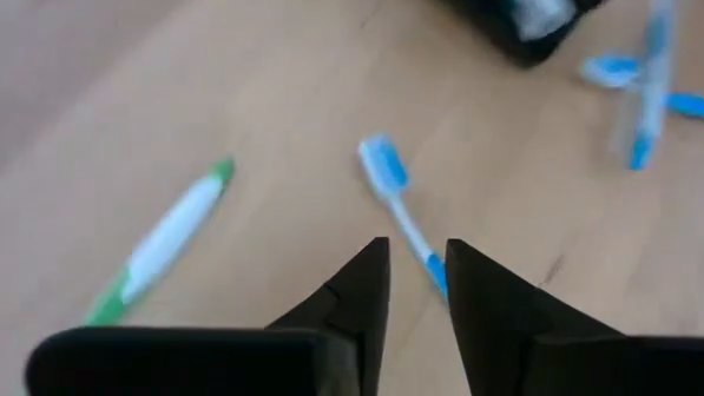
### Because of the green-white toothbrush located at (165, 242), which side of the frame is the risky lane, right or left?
left

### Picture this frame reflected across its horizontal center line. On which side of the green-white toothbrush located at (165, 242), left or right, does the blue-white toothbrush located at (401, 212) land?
right

